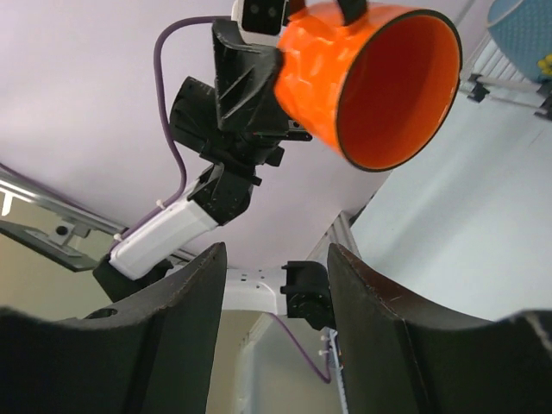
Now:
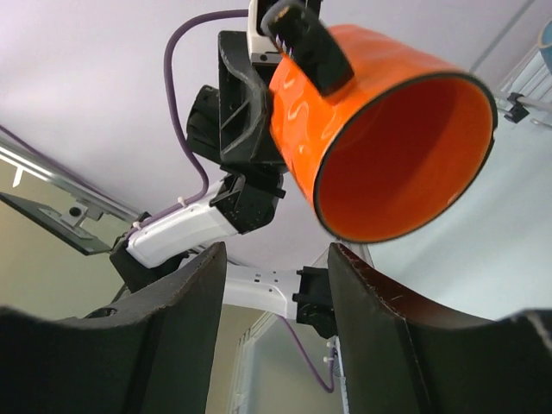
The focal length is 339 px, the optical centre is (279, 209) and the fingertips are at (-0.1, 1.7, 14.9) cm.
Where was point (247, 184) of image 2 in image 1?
[227, 170]
